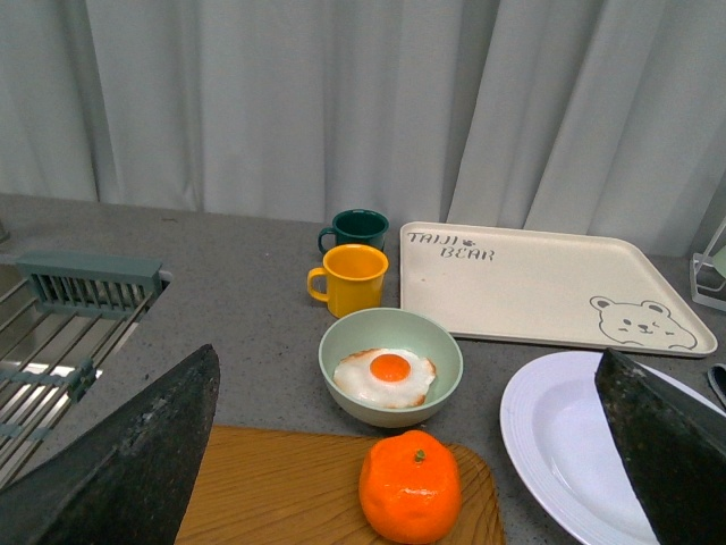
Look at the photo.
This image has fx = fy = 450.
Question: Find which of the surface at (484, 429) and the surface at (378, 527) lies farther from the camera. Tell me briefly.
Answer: The surface at (484, 429).

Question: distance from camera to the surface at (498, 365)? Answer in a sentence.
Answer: It's 0.505 m away.

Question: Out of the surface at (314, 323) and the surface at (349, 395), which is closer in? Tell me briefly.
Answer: the surface at (349, 395)

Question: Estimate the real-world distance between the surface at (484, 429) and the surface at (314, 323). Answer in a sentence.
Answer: That's roughly 0.226 m.

